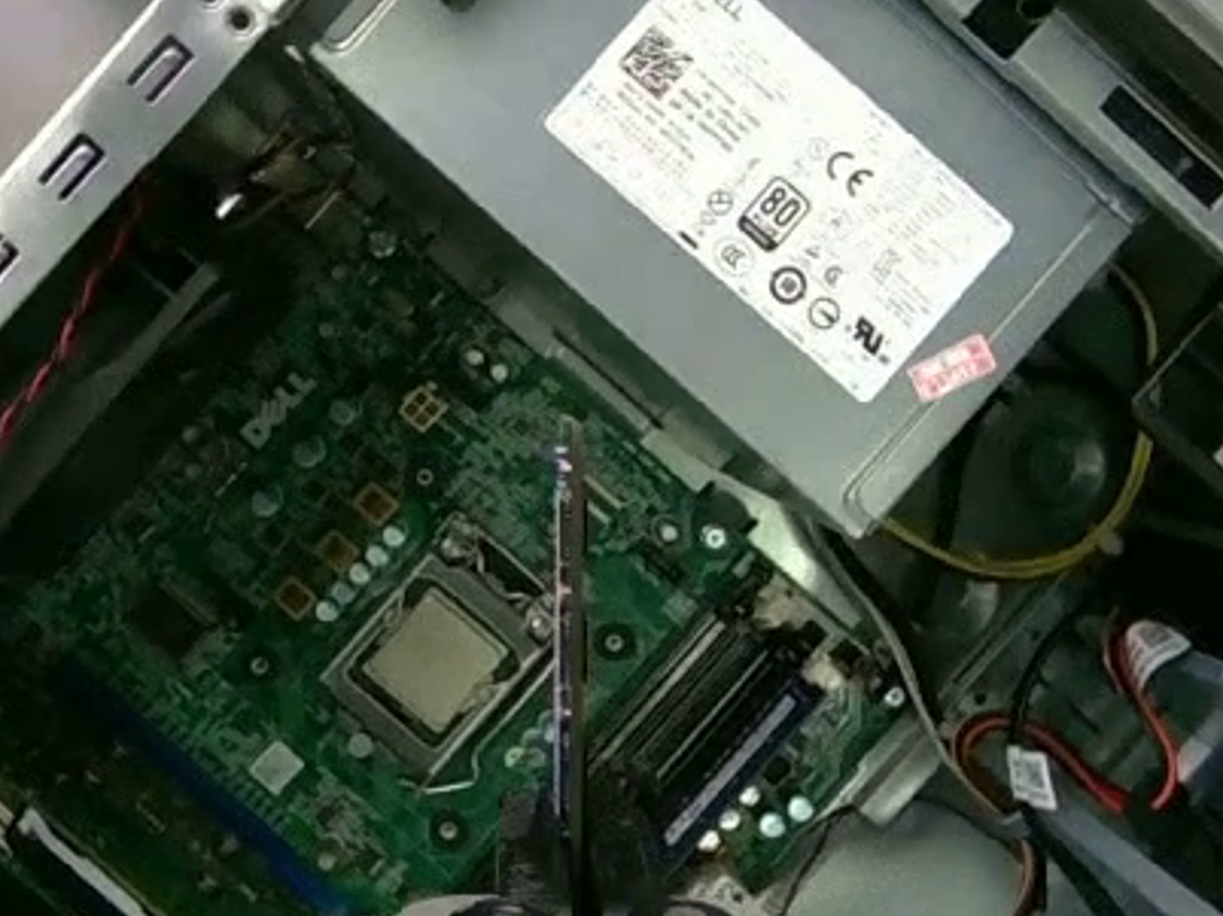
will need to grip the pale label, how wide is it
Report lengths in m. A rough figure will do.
0.04

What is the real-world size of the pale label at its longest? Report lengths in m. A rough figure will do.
0.08

